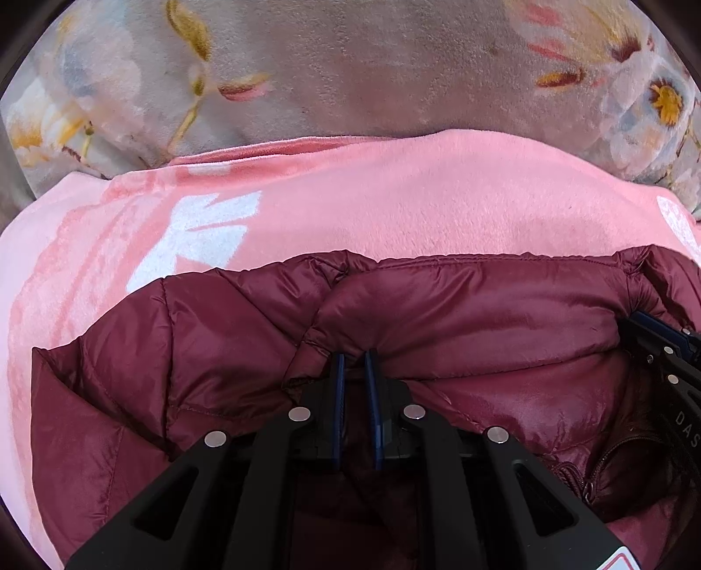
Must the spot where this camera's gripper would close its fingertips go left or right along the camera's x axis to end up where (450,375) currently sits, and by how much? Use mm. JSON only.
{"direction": "right", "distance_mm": 40}

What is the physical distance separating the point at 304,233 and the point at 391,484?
5.18 inches

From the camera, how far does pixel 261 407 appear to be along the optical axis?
0.096 metres

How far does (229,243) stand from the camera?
0.508ft

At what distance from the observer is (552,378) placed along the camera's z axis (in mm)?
92

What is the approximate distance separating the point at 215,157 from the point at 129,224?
0.097 m

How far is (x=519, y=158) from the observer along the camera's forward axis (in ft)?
0.531

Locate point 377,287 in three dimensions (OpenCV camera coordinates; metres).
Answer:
(0.010, -0.003, 0.110)

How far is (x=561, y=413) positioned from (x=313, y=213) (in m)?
0.169

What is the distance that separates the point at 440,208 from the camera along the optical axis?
145 mm

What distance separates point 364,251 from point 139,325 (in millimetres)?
118

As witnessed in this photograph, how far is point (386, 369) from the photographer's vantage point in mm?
106

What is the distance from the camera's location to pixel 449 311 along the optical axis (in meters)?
0.105

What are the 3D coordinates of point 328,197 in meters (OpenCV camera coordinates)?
(-0.015, -0.063, 0.167)

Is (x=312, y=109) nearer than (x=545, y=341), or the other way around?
(x=545, y=341)

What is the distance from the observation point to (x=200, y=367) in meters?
0.095

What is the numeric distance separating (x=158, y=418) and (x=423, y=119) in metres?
0.257

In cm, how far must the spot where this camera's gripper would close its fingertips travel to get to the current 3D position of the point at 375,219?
8.0

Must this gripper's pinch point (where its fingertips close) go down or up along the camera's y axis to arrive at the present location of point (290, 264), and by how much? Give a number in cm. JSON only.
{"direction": "up", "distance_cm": 4.9}

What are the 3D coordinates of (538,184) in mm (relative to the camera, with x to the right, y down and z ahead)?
(130, -77, 146)

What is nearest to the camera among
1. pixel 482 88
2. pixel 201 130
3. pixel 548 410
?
pixel 548 410

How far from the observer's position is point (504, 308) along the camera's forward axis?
0.101 m

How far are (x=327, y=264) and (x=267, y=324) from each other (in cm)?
3.8

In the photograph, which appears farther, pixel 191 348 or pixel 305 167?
pixel 305 167

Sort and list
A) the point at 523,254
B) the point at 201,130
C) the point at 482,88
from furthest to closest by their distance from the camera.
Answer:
the point at 201,130 → the point at 482,88 → the point at 523,254

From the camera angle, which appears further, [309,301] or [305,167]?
[305,167]

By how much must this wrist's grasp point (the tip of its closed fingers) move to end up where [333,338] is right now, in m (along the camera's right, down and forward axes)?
(-0.008, -0.017, -0.019)
